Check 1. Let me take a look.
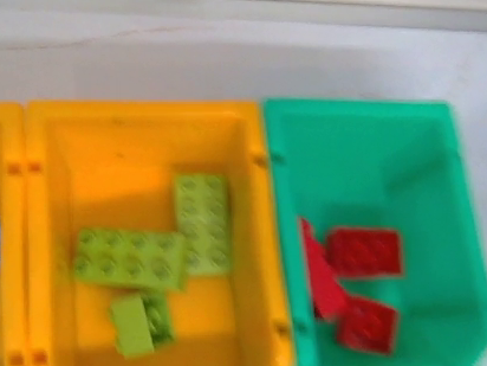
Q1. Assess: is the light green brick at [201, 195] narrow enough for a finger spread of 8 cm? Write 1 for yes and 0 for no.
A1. 1

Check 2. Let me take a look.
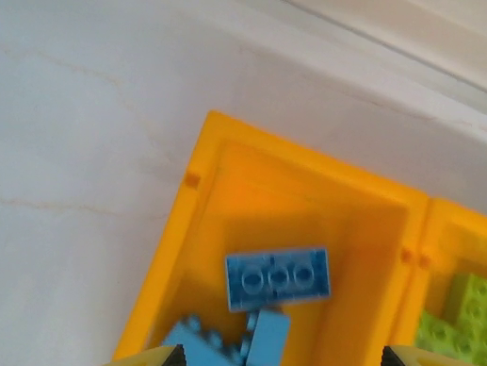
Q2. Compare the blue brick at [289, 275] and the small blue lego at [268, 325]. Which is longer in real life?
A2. blue brick

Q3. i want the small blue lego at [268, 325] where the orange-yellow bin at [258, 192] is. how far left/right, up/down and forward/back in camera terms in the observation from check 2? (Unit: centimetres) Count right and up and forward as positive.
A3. (-0.8, 7.9, 3.8)

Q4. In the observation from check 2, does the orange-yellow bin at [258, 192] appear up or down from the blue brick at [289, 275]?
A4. up

